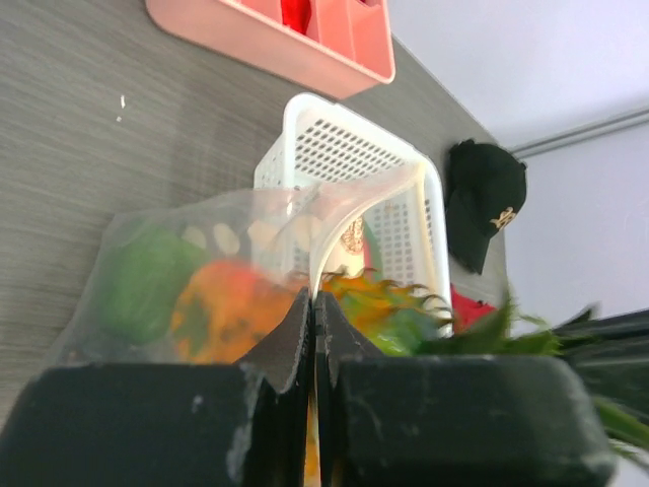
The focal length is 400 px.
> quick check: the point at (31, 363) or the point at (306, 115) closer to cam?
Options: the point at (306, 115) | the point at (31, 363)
the point at (31, 363)
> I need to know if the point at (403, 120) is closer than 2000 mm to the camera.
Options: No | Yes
Yes
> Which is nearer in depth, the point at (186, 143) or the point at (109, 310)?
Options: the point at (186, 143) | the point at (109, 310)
the point at (109, 310)
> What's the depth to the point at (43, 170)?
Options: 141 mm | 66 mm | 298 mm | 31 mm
298 mm
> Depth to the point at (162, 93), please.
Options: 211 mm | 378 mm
378 mm
